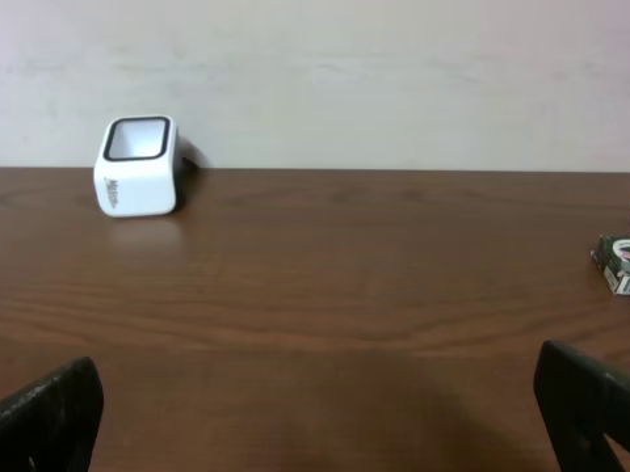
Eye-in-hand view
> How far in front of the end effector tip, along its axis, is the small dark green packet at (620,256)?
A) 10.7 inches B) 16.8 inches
A
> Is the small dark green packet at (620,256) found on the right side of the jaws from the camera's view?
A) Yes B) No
A
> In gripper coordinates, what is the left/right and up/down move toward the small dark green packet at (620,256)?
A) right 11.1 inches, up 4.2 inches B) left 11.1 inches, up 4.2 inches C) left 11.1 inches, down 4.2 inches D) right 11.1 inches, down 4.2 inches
D
